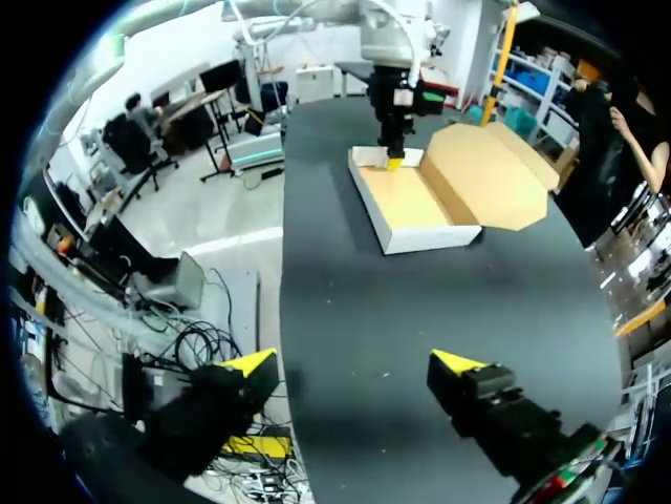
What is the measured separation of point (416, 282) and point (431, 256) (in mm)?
49

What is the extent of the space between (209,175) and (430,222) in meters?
2.022

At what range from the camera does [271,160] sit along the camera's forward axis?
4.978 ft

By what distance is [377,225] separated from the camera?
28.5cm

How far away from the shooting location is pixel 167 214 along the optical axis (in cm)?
138.9

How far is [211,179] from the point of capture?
159.0cm

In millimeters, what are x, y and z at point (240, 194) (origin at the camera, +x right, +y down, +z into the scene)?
(-831, -564, 1450)

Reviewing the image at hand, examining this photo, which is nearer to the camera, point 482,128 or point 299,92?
point 482,128

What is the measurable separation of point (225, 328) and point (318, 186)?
82.6cm

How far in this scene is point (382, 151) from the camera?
34.9cm

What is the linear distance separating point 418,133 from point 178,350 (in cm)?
127.9

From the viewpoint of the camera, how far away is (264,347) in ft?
2.982

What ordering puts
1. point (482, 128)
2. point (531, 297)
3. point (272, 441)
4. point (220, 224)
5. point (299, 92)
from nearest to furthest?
1. point (531, 297)
2. point (482, 128)
3. point (272, 441)
4. point (220, 224)
5. point (299, 92)

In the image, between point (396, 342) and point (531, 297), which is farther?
point (531, 297)

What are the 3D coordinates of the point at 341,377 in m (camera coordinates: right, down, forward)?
(-0.009, 0.113, 0.210)

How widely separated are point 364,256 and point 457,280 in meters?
0.130

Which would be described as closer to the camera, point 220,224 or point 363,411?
point 363,411

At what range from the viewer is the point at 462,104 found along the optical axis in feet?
7.672

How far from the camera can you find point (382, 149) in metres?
0.345

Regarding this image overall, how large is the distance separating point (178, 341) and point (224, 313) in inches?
11.55

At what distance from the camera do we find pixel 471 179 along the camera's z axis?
287 millimetres

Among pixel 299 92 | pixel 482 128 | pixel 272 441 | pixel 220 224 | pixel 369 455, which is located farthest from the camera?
pixel 299 92

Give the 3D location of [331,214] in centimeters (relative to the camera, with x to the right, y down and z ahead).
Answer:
(-2.8, -8.1, 32.1)
